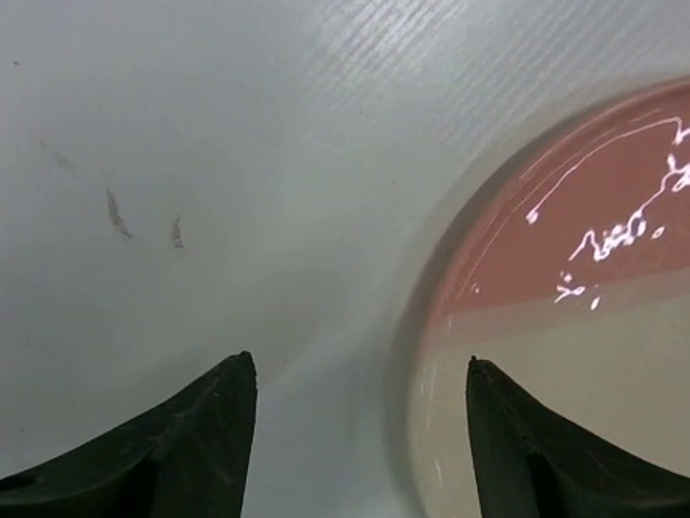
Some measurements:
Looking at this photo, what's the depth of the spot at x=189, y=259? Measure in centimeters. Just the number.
17.7
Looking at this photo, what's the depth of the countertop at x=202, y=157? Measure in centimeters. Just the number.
17.2
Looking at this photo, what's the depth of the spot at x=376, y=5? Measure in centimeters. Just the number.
16.7
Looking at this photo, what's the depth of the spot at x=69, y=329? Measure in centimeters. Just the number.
17.7
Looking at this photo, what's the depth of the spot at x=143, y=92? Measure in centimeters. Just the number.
16.7
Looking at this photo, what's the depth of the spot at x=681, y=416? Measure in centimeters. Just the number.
20.9
